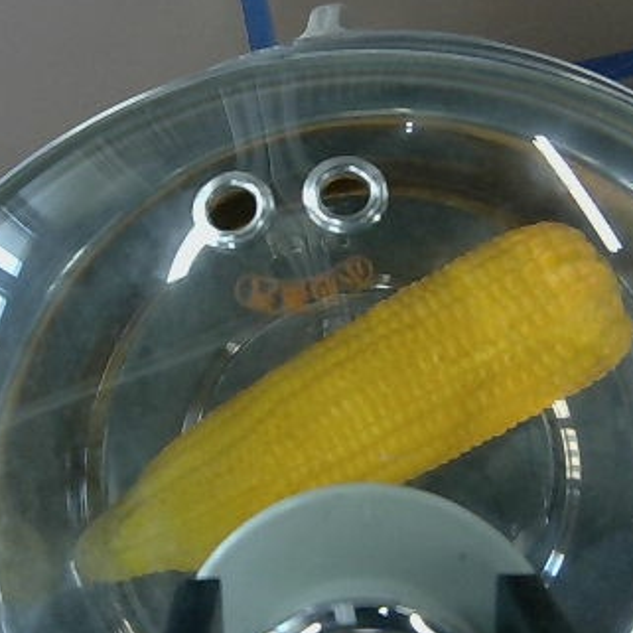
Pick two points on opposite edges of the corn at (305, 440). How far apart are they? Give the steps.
Physical size ~ 17.3 cm
Edges: (76, 567), (612, 272)
Size in the image = sqrt((612 - 76)**2 + (567 - 272)**2) = 612 px
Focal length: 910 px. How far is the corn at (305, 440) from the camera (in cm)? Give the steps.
Depth = focal length * physical size / size in the image = 910 * 17.3 / 612 = 25.7 cm
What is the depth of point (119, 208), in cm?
23.5
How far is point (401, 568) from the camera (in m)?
0.15
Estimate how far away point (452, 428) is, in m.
0.26
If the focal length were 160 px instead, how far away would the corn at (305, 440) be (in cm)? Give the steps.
Depth = focal length * physical size / size in the image = 160 * 17.3 / 612 = 4.5 cm
